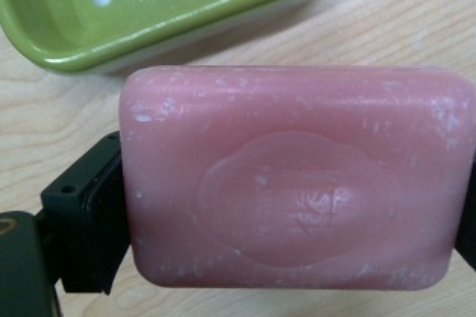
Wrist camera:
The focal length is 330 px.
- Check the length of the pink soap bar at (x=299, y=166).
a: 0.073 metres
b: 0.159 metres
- a: 0.073 metres
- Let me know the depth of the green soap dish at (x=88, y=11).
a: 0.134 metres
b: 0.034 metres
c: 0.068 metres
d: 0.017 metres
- a: 0.134 metres
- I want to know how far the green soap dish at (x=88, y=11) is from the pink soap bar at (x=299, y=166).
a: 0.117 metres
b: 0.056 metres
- a: 0.117 metres
